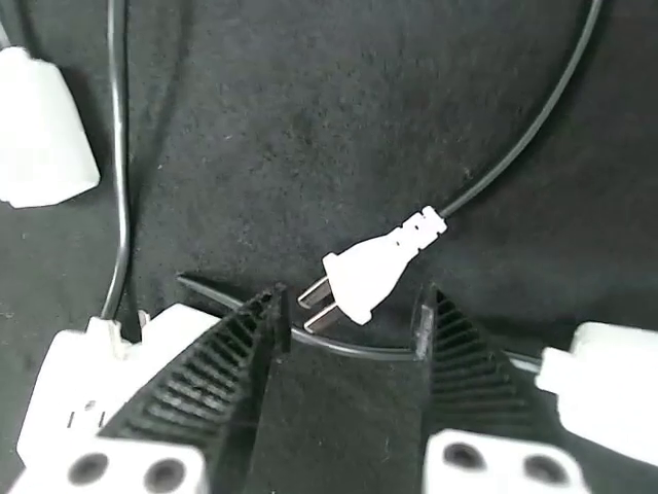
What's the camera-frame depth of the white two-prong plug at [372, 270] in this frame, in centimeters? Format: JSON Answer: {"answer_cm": 13.9}
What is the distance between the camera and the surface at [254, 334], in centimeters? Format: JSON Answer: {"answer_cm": 11.1}
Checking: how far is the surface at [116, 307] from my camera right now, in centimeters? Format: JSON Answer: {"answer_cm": 19.6}
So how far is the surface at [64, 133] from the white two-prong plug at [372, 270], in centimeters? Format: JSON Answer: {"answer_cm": 12.4}
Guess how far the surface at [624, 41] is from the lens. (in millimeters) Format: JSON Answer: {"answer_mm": 117}
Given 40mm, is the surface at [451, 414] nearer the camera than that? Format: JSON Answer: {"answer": false}
